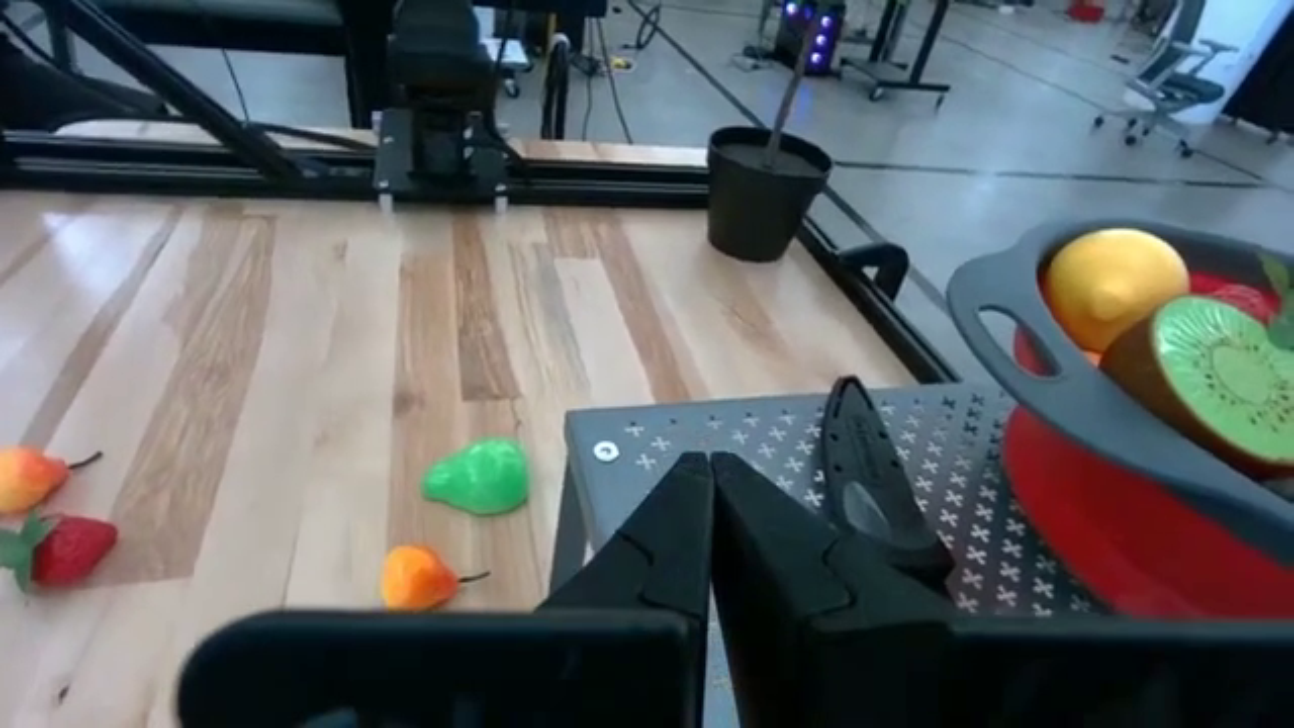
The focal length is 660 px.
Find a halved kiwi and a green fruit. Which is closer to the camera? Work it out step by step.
Halved kiwi: at (1202, 365), depth ~ 16.5 cm
Green fruit: at (478, 482), depth ~ 36.8 cm
Compare the depths: 16.5 < 36.8
Answer: halved kiwi
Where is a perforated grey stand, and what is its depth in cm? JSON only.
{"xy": [945, 417], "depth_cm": 28.2}
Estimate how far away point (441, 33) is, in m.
0.552
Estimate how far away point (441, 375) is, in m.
0.454
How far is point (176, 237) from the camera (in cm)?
53.2
